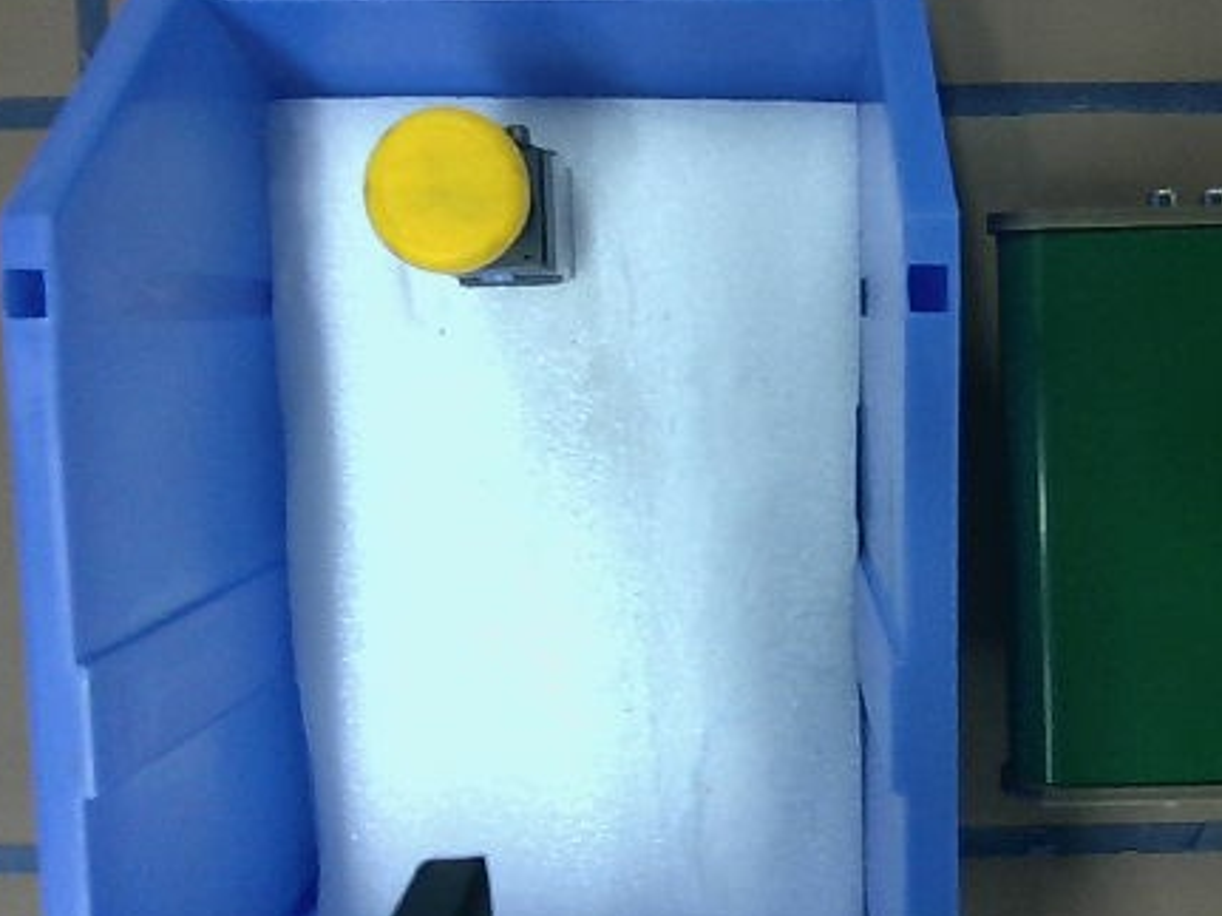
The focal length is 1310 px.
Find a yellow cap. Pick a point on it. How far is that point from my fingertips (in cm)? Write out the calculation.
Where the fingertips would meet: pixel (884, 887), depth ~ 16.0 cm
Yellow cap: pixel (443, 177), depth ~ 30.0 cm
Forward = object depth - fingertip depth = 30.0 - 16.0 = 14.0 cm
Right of the fingertips ~ -8.9 cm
Down from the fingertips ~ -11.2 cm
Total distance = sqrt(forward**2 + right**2 + down**2) = sqrt(14.0**2 + (-8.9)**2 + (-11.2)**2) = 20.0 cm
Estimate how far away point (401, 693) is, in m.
0.385
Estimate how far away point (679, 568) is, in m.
0.384
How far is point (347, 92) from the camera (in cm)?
38.0
